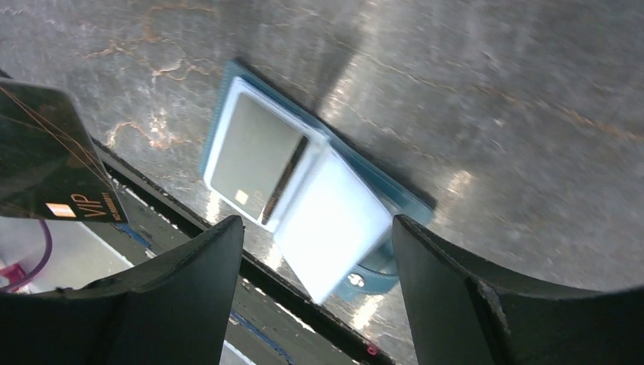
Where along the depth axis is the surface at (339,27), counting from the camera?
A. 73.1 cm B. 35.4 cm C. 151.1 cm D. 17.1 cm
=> D.
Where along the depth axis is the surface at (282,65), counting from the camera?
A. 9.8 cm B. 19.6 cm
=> B.
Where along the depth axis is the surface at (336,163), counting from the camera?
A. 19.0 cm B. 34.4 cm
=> A.
